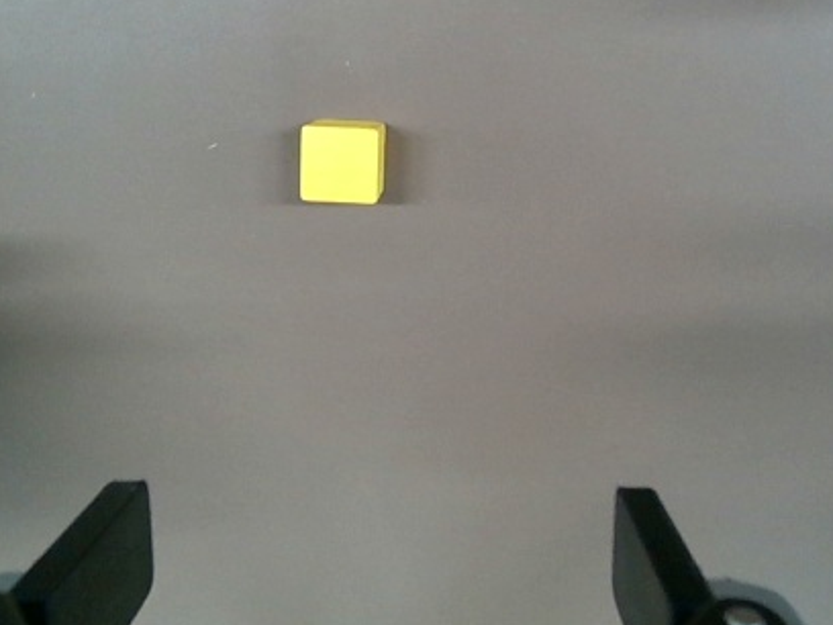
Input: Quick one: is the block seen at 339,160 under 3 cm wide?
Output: nope
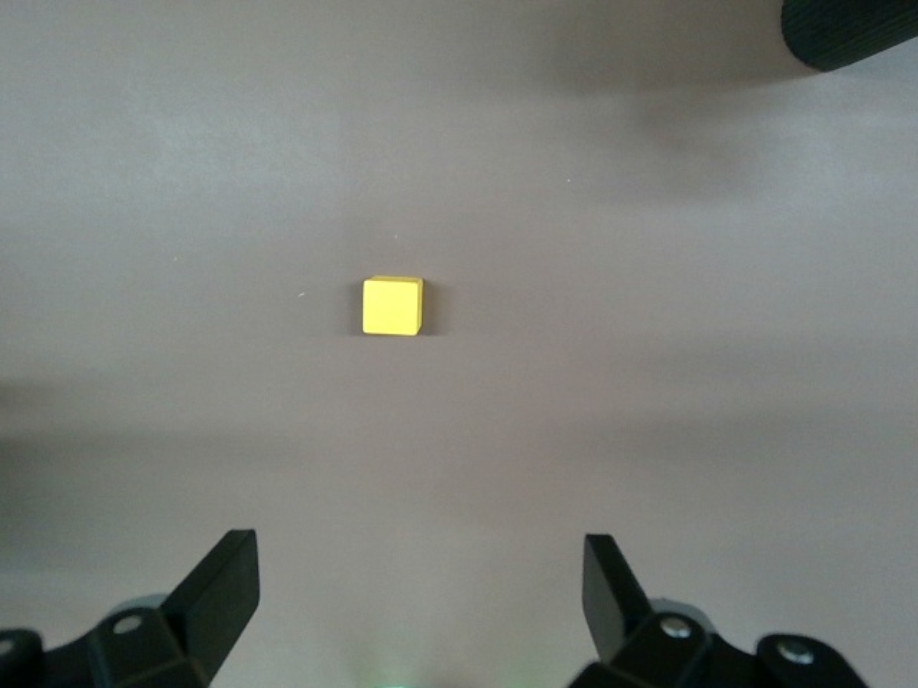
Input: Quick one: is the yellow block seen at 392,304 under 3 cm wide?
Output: nope
